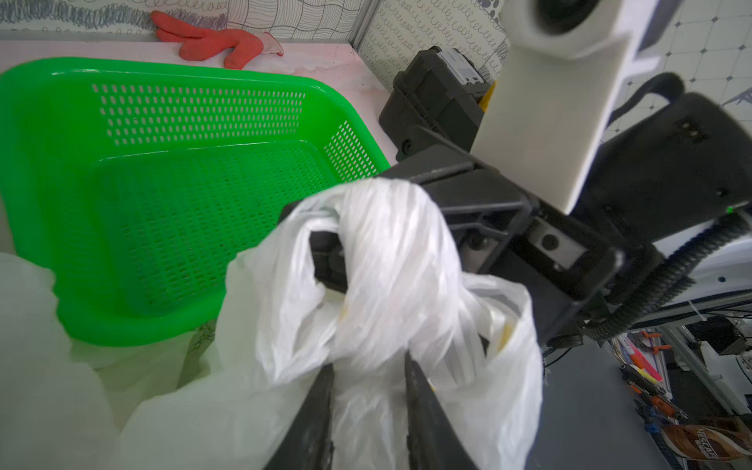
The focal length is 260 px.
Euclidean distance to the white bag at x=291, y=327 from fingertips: 39mm
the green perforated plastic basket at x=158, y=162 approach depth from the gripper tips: 271mm
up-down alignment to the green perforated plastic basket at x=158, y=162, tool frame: up 7mm
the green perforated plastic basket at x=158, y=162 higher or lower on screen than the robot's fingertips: higher
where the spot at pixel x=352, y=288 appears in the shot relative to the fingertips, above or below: above
